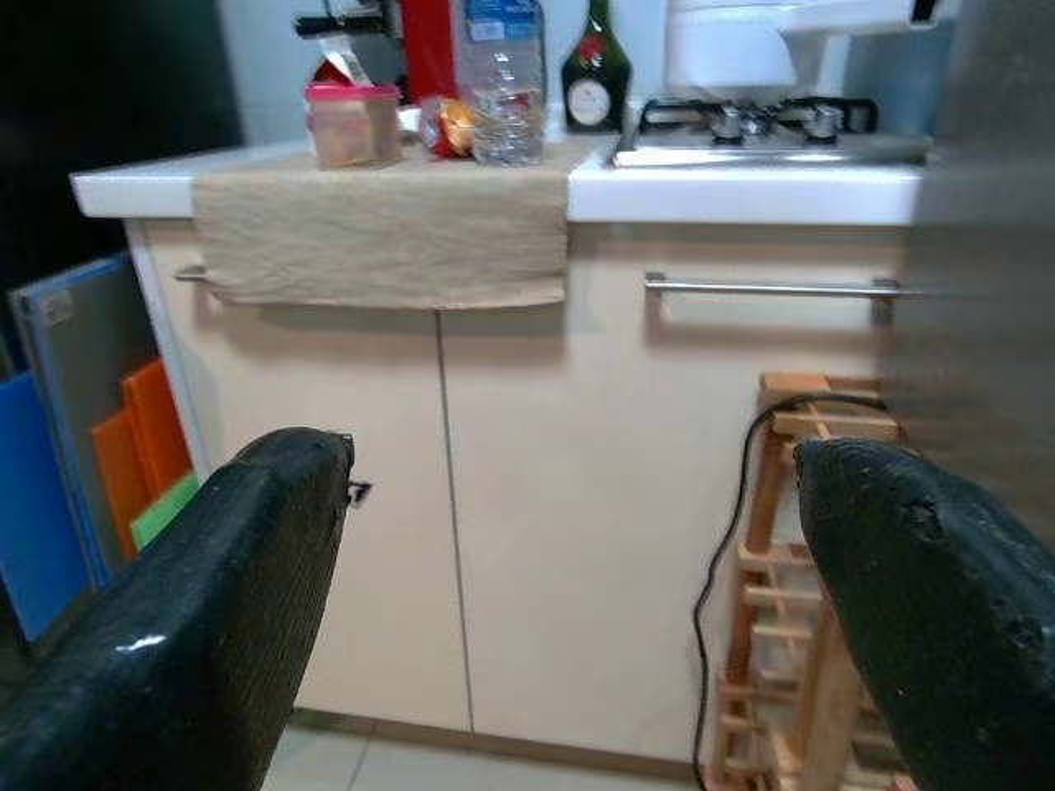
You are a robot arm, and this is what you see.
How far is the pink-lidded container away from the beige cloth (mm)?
Approximately 107 millimetres.

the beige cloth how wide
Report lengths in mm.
Approximately 114 millimetres.

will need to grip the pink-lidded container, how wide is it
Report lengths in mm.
Approximately 76 millimetres.

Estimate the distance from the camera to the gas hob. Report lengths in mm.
Approximately 588 millimetres.

